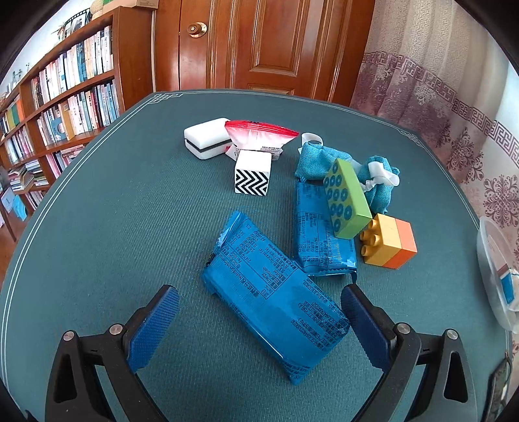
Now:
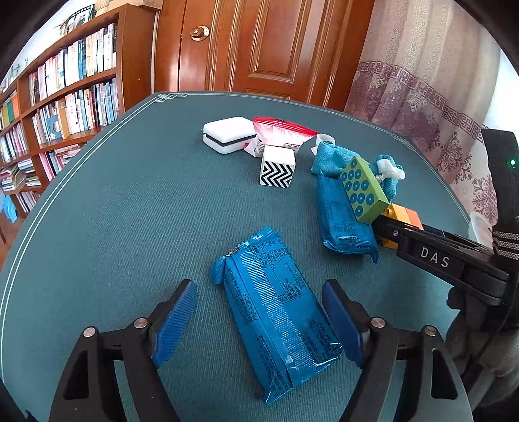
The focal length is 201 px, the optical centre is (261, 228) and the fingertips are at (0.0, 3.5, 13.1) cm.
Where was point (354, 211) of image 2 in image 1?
[333, 225]
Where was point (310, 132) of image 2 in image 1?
[291, 133]
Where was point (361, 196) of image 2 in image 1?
[340, 208]
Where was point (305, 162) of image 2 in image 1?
[291, 164]
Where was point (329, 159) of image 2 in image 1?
[314, 162]
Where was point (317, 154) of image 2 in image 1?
[301, 156]
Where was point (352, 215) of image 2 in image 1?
[330, 230]
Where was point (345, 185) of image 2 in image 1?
[327, 193]
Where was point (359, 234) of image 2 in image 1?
[334, 254]
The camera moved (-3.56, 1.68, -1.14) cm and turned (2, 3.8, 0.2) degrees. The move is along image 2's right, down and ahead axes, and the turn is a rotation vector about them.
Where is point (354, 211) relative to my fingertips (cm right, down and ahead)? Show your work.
Same point in image 1: (333, 225)
Lens distortion: too large to triangulate
Depth by eye ≈ 15.9 cm
Right of the camera ≈ 8.0 cm
Down from the camera ≈ -1.4 cm
From the fingertips = (right, down, depth) - fingertips = (8.0, -1.4, 15.9) - (0.0, 3.5, 13.1) = (8.0, -4.9, 2.8) cm
Between the fingers? no
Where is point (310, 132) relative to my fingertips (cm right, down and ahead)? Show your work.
Same point in image 1: (291, 133)
Lens distortion: too large to triangulate
Depth by eye ≈ 18.7 cm
Right of the camera ≈ 5.2 cm
Down from the camera ≈ -9.9 cm
From the fingertips = (right, down, depth) - fingertips = (5.2, -9.9, 18.7) - (0.0, 3.5, 13.1) = (5.2, -13.4, 5.6) cm
Between the fingers? no
